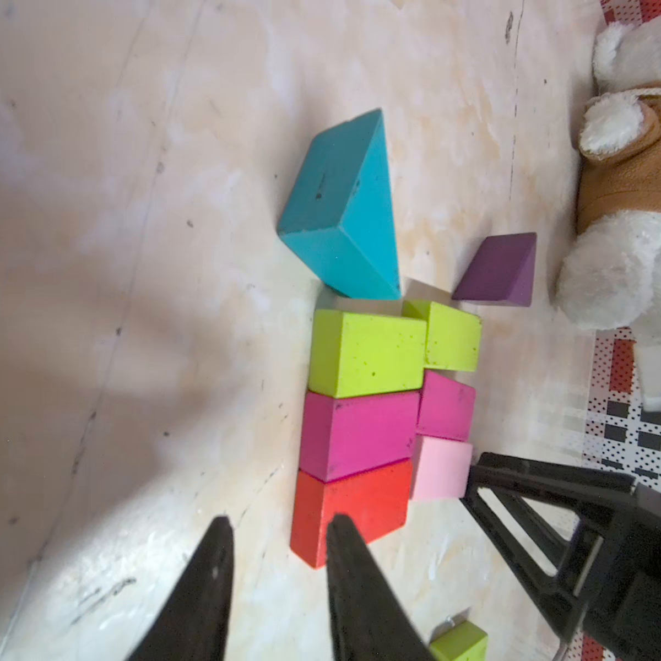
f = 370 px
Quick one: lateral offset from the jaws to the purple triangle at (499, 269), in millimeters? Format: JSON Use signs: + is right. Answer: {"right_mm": 127}
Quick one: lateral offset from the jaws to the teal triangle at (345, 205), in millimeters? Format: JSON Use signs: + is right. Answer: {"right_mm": 19}
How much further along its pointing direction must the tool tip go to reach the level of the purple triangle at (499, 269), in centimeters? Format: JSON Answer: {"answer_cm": 14.2}
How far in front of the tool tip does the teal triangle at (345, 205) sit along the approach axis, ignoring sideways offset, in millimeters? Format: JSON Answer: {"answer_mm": 49}
